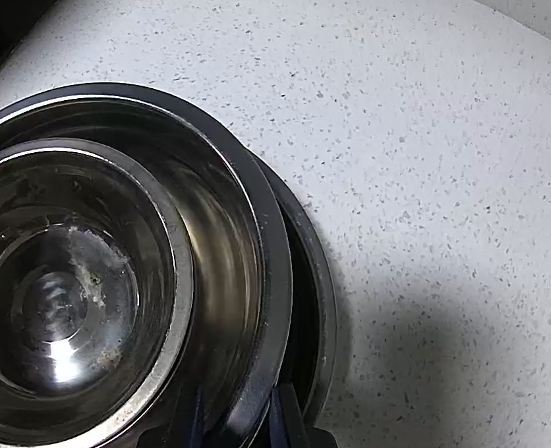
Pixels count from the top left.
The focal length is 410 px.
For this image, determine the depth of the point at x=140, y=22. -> Its depth is about 252 mm.
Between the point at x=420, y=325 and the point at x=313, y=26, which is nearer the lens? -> The point at x=420, y=325 is closer.
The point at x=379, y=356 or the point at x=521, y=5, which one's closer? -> The point at x=379, y=356 is nearer the lens.
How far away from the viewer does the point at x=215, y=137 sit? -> Estimated at 149 mm.
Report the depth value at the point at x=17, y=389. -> The camera is 122 mm from the point at x=17, y=389.
